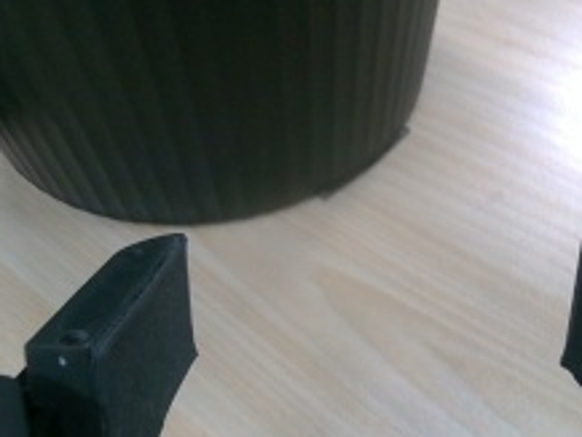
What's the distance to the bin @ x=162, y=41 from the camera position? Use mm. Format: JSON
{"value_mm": 156}
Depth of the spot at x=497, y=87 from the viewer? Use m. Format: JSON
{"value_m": 0.257}
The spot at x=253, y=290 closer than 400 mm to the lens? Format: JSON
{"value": true}
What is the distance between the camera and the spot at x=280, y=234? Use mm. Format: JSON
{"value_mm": 213}
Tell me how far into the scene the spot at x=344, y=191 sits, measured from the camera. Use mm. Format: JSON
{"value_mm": 224}
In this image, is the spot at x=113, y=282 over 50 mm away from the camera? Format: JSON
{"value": true}
